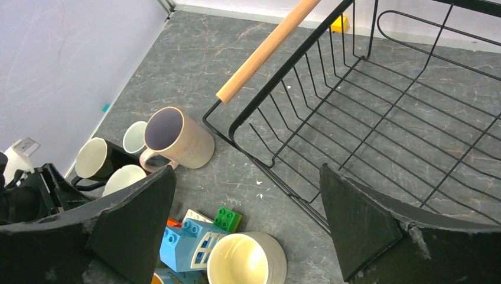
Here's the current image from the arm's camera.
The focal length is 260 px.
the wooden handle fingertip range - 25.5 cm
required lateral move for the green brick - Left
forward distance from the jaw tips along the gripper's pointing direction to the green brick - 8.4 cm
